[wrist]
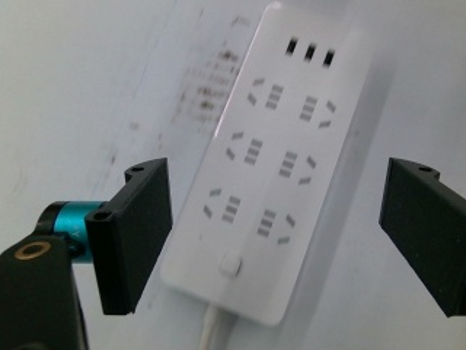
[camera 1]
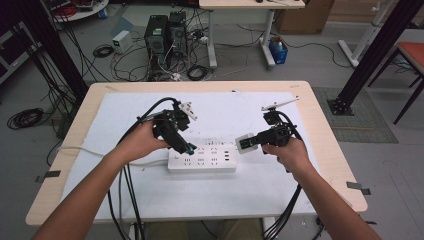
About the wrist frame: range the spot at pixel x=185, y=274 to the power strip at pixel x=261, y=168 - 8.7 cm
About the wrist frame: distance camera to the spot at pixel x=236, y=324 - 22.9 cm
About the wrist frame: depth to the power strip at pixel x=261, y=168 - 21.6 cm
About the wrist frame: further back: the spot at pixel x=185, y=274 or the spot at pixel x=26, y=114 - the spot at pixel x=26, y=114
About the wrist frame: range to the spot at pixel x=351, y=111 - 21.6 cm
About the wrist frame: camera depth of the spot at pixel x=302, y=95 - 22.0 cm
